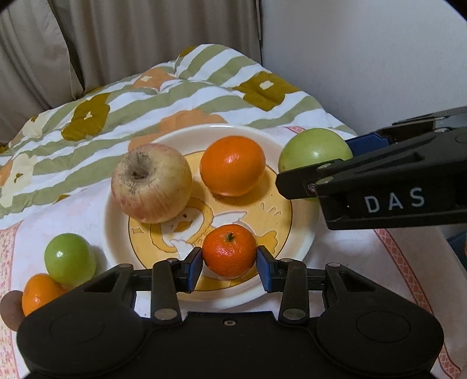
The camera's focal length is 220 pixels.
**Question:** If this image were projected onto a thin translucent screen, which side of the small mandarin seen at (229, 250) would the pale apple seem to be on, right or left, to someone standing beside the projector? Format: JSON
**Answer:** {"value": "left"}

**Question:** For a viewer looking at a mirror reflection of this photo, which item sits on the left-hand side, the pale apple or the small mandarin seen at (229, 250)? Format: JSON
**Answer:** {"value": "the small mandarin"}

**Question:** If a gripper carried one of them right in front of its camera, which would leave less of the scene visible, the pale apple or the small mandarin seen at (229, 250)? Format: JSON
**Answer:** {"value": "the pale apple"}

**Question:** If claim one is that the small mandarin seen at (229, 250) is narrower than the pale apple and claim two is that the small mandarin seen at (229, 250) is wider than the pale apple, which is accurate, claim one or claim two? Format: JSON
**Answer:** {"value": "claim one"}

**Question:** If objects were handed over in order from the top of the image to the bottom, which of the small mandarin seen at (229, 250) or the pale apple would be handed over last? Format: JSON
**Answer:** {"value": "the small mandarin"}

